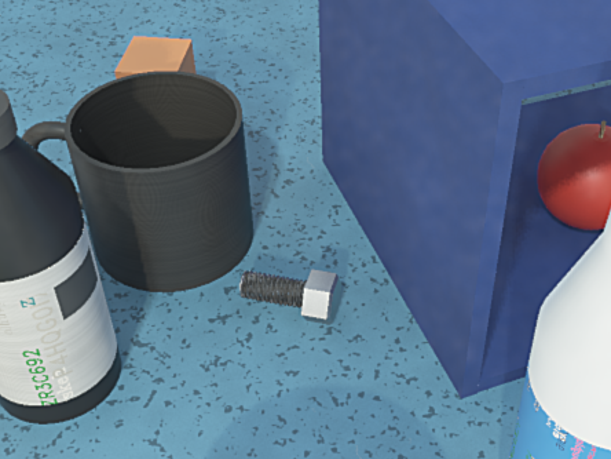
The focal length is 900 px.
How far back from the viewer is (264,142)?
1.991 feet

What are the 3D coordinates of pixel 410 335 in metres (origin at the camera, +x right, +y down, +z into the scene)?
(0.056, 0.056, 0.477)

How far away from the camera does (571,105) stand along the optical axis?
2.014ft

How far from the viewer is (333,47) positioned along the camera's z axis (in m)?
0.507

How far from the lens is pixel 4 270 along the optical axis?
0.377 metres

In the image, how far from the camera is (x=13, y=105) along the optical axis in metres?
0.647

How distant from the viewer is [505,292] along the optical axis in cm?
48.5

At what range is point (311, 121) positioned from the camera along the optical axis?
2.044 feet

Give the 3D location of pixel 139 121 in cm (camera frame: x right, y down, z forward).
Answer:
(-9.5, -6.2, 53.4)

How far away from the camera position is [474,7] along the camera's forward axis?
0.363 metres

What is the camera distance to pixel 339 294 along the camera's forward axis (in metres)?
0.488
